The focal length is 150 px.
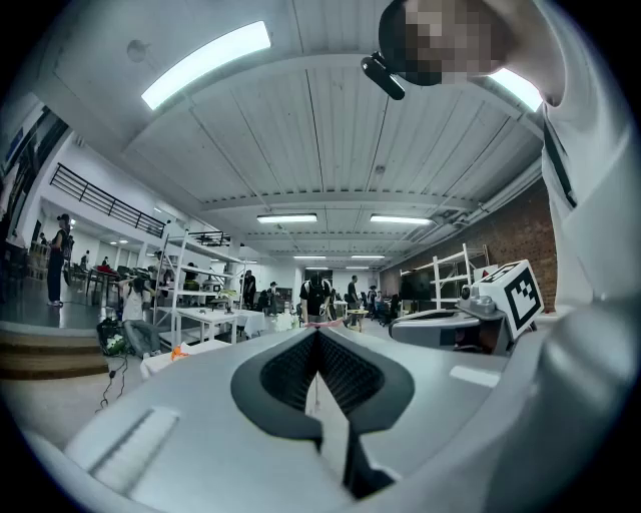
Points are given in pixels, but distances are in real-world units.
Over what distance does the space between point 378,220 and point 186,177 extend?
3628 mm

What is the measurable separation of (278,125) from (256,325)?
3.450 m

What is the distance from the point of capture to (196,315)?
172.3 centimetres

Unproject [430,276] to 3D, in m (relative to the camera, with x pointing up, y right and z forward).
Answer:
(-0.601, 3.023, 3.378)

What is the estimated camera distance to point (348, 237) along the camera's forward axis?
4.423 metres

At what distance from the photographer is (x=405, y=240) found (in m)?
4.186

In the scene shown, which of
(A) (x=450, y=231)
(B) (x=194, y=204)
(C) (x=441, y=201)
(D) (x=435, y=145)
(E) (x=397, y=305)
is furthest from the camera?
(E) (x=397, y=305)

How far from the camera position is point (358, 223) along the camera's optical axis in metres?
3.790

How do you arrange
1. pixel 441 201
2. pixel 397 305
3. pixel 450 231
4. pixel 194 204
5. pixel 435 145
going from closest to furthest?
pixel 435 145, pixel 441 201, pixel 194 204, pixel 450 231, pixel 397 305

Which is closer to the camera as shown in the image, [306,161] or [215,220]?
[306,161]

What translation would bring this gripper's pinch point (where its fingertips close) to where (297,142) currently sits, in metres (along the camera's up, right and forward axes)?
(1.433, -0.220, 1.521)

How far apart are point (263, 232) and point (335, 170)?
3.284m

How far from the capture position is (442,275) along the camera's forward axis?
10.703 feet

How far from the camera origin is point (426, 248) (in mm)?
4214

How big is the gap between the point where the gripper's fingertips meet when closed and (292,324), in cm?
80.1

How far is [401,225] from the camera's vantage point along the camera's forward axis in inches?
146.25

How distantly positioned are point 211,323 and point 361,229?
398.7 centimetres

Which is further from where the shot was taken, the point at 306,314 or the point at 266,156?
the point at 306,314

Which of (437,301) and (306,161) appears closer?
(306,161)

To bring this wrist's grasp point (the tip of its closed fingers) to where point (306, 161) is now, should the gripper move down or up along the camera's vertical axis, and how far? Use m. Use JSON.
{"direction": "up", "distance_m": 1.349}

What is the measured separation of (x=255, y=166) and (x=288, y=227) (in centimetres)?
231.0

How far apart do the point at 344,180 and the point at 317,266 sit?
11.651 ft

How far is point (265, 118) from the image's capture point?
4.207 feet

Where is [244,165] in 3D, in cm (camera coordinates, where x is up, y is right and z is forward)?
(131.7, -105.4, 196.7)

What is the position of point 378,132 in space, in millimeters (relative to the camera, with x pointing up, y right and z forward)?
(1404, 734, 1404)

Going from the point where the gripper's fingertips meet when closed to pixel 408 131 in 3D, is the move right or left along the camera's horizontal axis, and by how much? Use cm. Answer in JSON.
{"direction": "right", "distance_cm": 107.3}

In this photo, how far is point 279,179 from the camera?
90.88 inches
